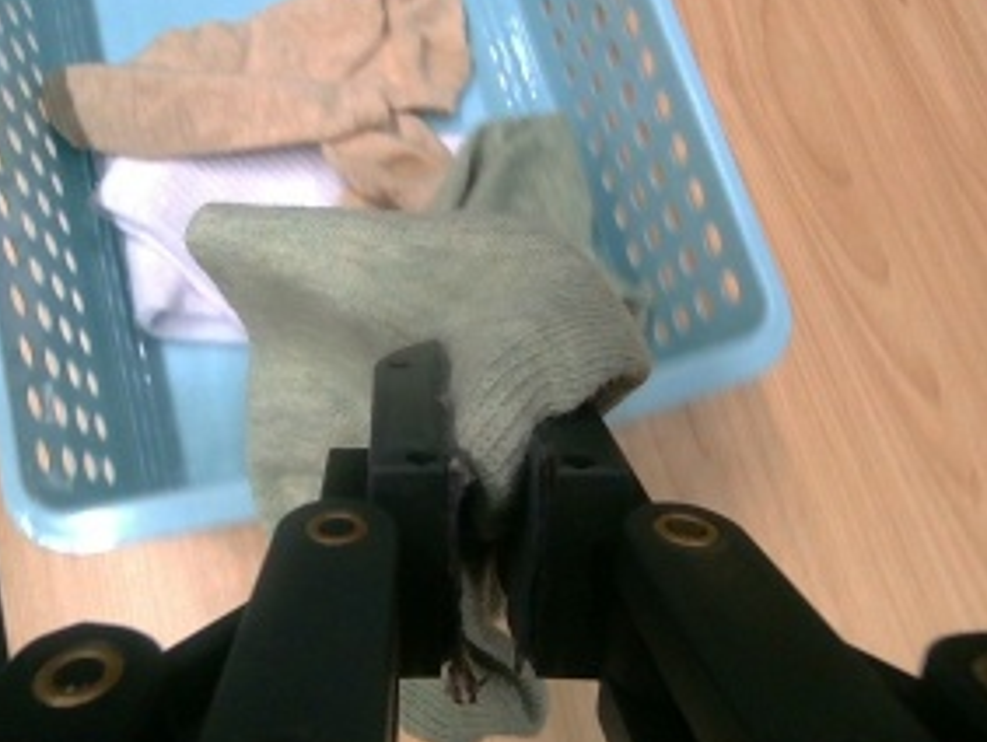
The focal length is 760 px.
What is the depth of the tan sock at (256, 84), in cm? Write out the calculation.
Physical size ~ 15.5 cm
Edges: (47, 84), (463, 84)
Size in the image = 463 - 47 = 416 px
Depth = focal length * physical size / size in the image = 760 * 15.5 / 416 = 28.3 cm
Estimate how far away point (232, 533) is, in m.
0.267
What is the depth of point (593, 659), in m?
0.081
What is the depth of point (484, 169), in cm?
24.2
